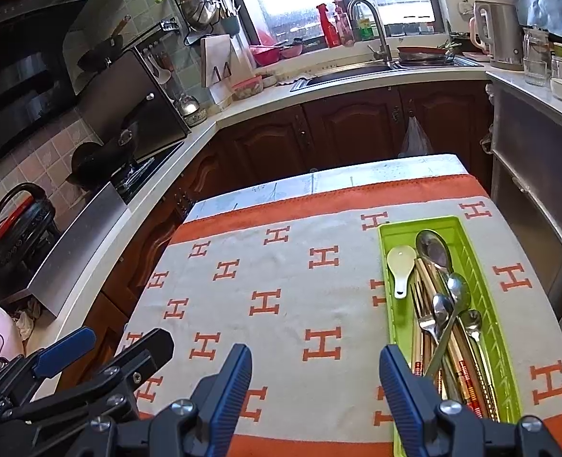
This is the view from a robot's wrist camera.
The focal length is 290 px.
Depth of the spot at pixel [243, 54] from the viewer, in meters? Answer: I'd say 1.359m.
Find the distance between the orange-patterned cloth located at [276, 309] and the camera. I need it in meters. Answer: I'd estimate 0.394m.
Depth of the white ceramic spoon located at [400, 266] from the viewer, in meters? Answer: I'd estimate 0.358m.
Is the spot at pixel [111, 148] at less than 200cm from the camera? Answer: Yes.
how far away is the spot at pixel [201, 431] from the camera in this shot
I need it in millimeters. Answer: 69mm.
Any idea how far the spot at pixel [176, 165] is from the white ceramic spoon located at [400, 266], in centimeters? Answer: Best guess: 71.5cm.
